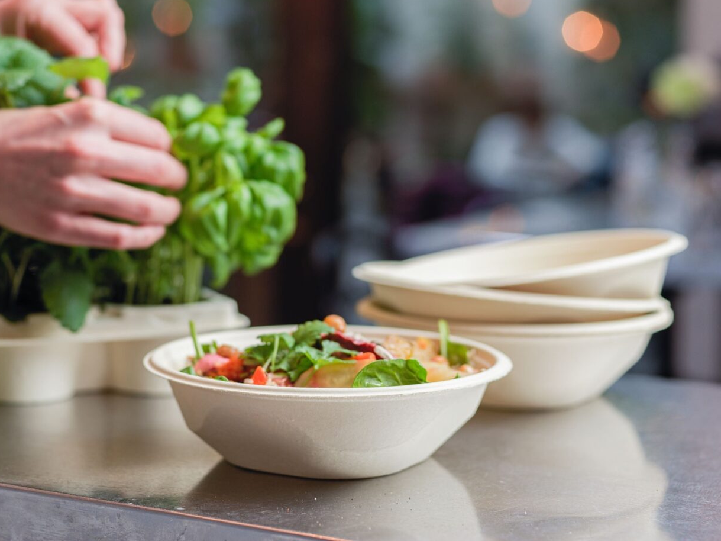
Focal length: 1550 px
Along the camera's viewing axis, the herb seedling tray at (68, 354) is 38.7 inches out.
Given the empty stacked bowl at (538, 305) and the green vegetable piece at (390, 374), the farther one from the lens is the empty stacked bowl.
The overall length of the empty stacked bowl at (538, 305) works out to 7.5 inches.
